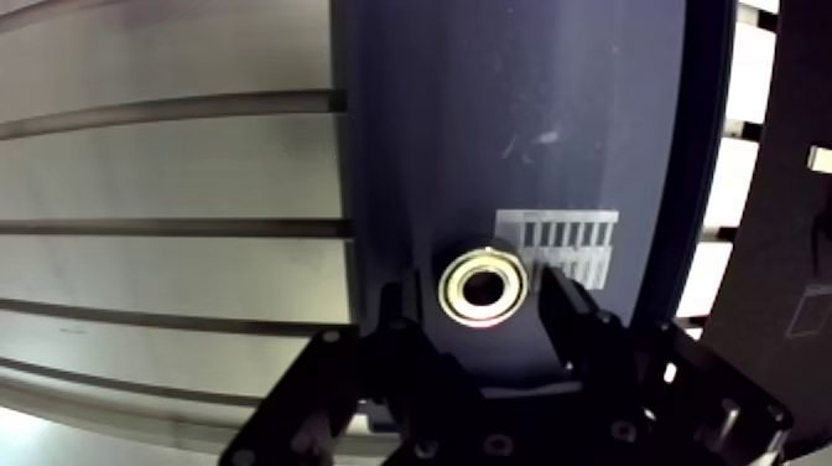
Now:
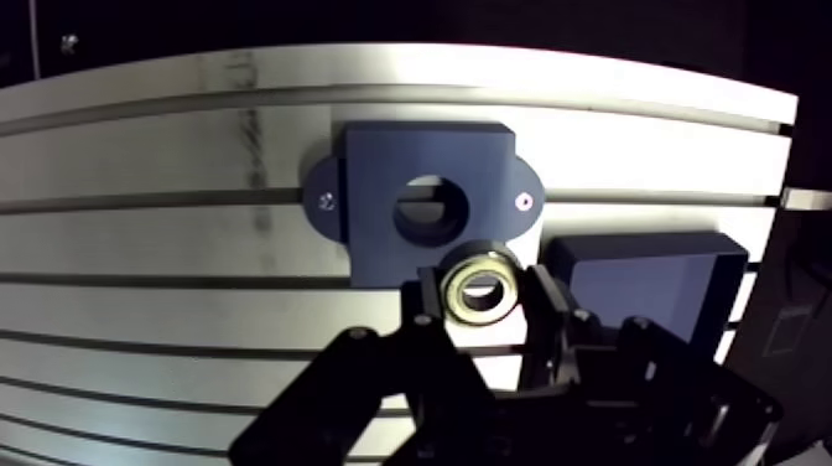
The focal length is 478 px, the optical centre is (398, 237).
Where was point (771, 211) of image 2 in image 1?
out of view
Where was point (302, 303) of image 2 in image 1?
[38, 42]
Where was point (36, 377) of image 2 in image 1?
out of view
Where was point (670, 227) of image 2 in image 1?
out of view
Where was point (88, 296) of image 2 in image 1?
out of view
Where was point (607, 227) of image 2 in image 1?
out of view
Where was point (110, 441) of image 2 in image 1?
out of view
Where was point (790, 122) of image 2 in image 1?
out of view
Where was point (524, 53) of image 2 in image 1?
out of view
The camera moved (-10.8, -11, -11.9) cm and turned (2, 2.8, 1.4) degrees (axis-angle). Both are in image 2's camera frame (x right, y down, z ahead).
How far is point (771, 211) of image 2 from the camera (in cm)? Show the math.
Match in image 1: out of view, so can't triangulate
Depth ~ 25.0 cm
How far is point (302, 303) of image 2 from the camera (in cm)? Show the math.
Match in image 1: (38, 42)
Lens distortion: too large to triangulate
Depth ~ 25.9 cm
